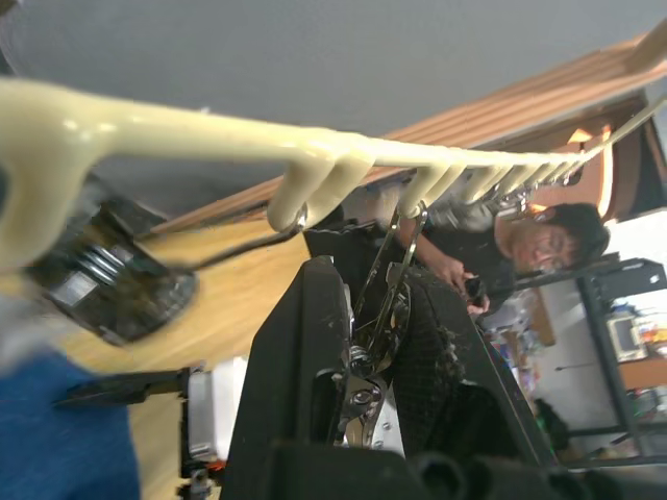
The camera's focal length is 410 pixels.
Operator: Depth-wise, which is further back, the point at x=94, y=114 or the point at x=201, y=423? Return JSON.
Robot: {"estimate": "point at x=201, y=423"}
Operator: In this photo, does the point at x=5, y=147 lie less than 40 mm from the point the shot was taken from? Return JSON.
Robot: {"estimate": false}
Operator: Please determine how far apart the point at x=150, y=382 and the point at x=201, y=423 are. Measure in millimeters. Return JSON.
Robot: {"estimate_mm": 59}
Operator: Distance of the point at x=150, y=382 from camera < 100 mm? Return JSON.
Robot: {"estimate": false}
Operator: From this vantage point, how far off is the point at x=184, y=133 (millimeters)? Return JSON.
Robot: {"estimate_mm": 71}
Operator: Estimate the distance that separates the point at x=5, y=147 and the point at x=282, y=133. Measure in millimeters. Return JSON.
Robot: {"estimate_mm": 44}
